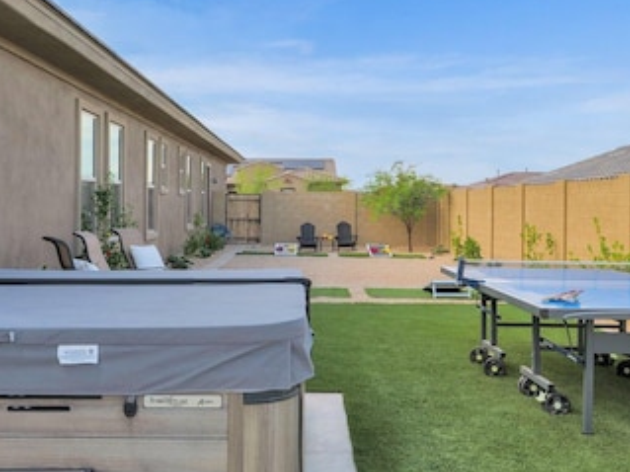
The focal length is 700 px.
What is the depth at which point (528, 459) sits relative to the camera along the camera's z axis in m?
4.25

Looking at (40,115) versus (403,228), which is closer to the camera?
(40,115)

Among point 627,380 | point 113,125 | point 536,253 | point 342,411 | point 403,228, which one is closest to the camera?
point 342,411

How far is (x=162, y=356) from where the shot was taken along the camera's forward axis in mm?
2665

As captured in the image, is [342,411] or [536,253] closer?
[342,411]

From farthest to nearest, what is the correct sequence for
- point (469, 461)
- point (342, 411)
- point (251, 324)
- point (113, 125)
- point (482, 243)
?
point (482, 243), point (113, 125), point (342, 411), point (469, 461), point (251, 324)

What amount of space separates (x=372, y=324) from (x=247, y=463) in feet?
20.8

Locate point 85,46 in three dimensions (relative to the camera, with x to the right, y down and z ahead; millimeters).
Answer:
(-2345, -1941, 7021)

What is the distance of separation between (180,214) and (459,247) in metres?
7.75

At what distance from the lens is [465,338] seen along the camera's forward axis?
26.8ft

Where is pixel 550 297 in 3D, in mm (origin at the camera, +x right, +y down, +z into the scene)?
(1639, 422, 4970)

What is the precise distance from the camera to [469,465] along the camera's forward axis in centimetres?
413

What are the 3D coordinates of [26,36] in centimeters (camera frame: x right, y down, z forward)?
(-258, -179, 613)

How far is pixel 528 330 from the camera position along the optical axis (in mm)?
8945

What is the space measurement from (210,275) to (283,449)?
2.15 m

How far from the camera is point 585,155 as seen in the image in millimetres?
24726

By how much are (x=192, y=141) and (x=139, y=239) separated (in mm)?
7559

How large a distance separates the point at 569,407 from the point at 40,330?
13.2 feet

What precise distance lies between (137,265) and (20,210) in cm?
226

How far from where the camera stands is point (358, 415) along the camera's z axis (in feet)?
16.8

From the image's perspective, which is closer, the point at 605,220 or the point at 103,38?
the point at 103,38

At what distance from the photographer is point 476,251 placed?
1844cm

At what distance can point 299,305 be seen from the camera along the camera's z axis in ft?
11.6
